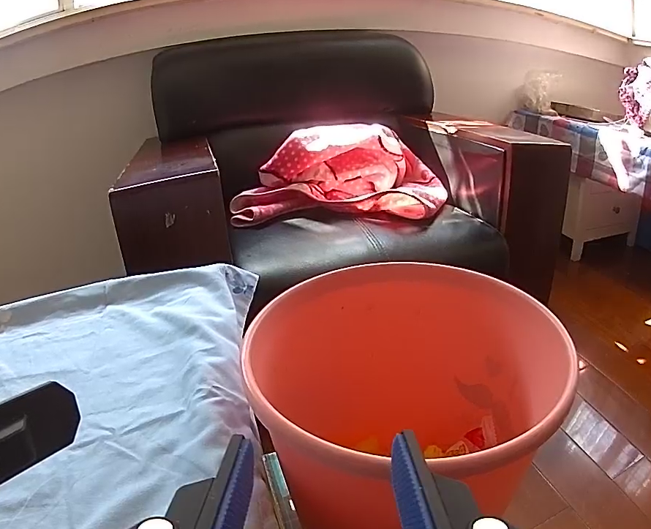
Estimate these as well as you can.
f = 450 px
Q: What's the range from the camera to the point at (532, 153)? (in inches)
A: roughly 32.7 inches
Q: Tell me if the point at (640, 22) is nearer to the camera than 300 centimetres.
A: yes
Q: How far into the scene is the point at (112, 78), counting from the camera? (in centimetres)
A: roughly 115.0 centimetres
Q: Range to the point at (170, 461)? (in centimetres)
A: roughly 25.0 centimetres
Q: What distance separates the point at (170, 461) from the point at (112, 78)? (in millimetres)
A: roughly 1248 millimetres
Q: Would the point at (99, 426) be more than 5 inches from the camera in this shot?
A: yes
